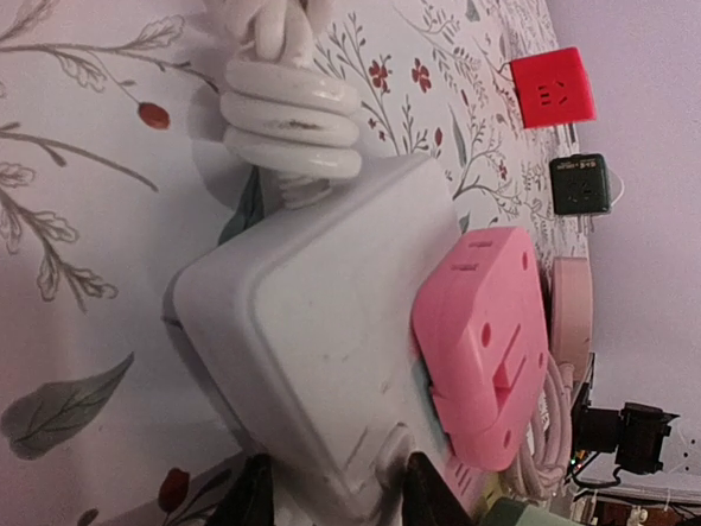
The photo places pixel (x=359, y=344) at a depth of 8 cm.
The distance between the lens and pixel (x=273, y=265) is 7 cm.
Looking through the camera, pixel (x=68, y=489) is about 6 cm away.
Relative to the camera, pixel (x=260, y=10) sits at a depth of 7 cm.
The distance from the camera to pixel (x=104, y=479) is 6 cm.
